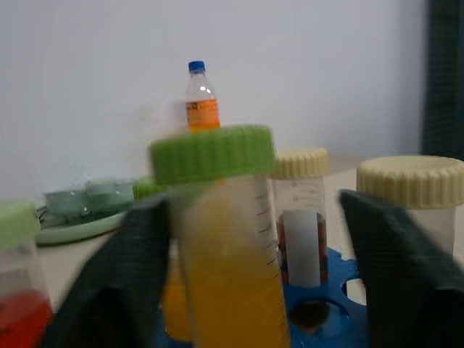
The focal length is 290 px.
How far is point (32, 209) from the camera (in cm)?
11.3
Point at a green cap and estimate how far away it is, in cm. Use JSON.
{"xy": [239, 150], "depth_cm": 7.8}
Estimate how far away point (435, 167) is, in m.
0.098
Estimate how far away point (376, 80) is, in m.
0.930
